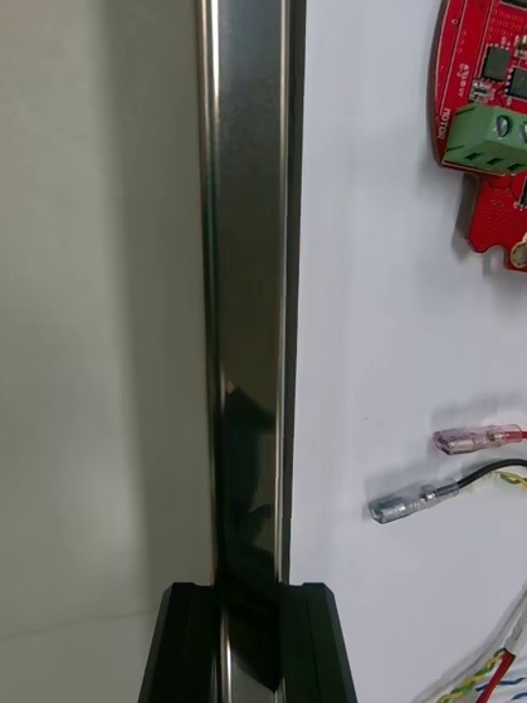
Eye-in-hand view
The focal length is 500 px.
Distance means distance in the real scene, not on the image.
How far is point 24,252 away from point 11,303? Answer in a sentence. Point 24,252 and point 11,303 are 12 millimetres apart.
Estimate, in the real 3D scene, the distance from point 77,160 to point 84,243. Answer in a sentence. The distance separating point 77,160 and point 84,243 is roughly 18 millimetres.
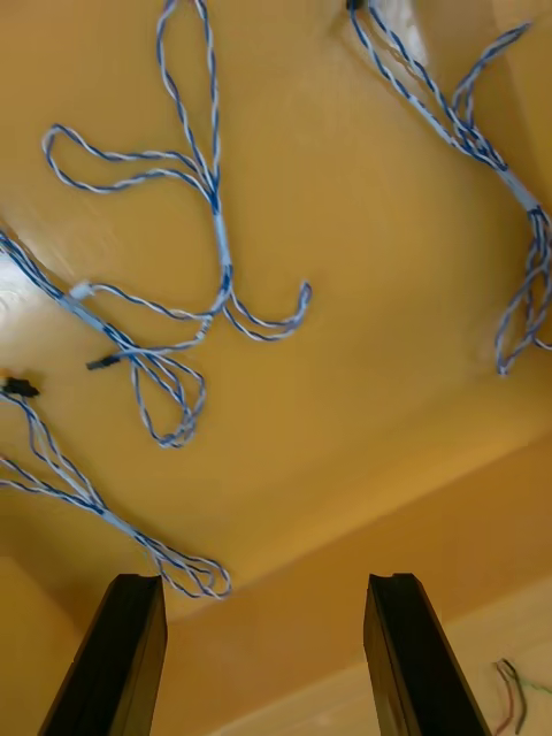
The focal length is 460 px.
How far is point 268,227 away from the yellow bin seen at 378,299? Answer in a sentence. Point 268,227 and the yellow bin seen at 378,299 are 56 millimetres apart.
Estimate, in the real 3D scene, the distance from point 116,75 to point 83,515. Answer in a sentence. The distance separating point 116,75 and point 83,515 is roughly 191 millimetres.
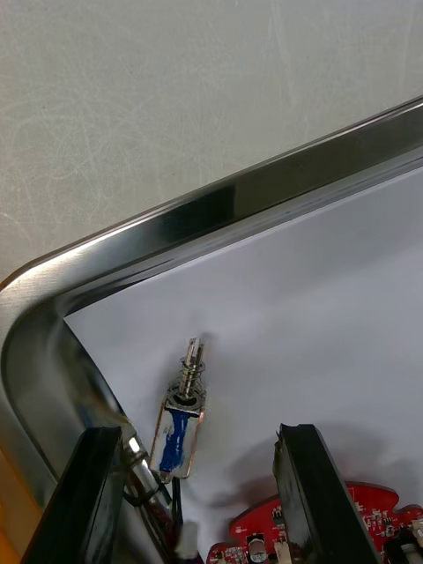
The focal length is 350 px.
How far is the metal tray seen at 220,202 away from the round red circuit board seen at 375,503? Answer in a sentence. The metal tray seen at 220,202 and the round red circuit board seen at 375,503 are 129 millimetres apart.
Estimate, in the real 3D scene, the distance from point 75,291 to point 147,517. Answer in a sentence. The distance separating point 75,291 and point 147,517 is roughly 97 millimetres.
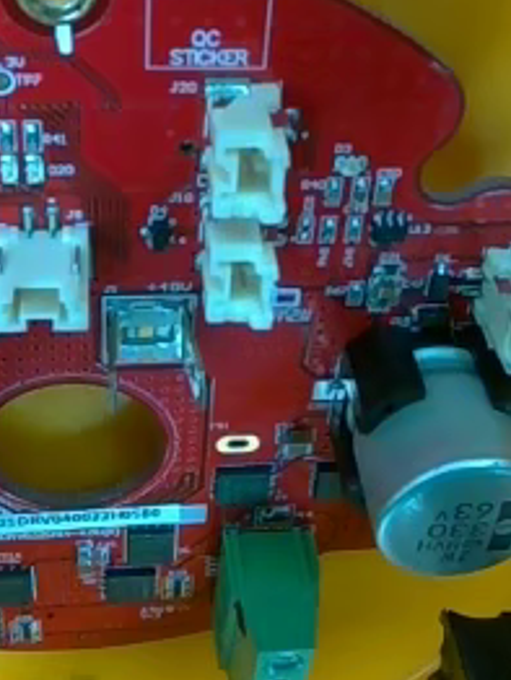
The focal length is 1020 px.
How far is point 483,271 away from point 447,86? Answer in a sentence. Point 483,271 and point 447,86 are 20 millimetres apart.
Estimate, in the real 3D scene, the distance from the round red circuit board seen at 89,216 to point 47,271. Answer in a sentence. The distance separating the round red circuit board seen at 89,216 and point 47,271 is roughly 6 millimetres.
